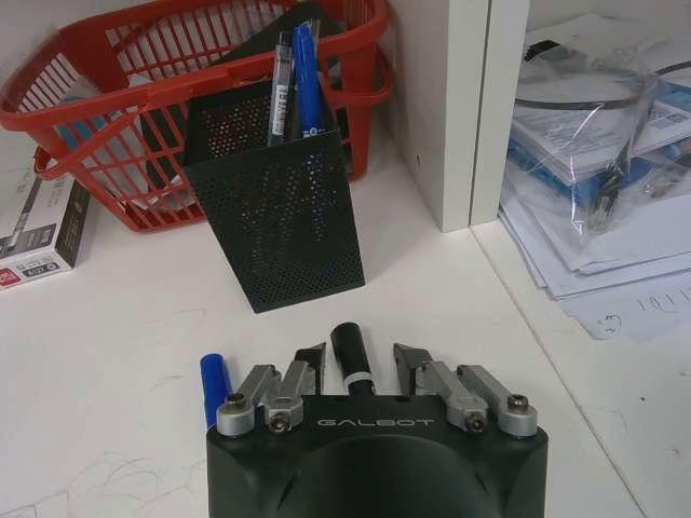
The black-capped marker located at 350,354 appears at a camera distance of 21.5 centimeters.
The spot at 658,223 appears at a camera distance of 24.6 centimeters.
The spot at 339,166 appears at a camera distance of 19.8 centimeters.
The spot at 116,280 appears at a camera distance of 30.4 centimeters.
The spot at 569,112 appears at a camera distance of 25.6 centimeters.
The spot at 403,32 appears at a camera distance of 26.0 centimeters.
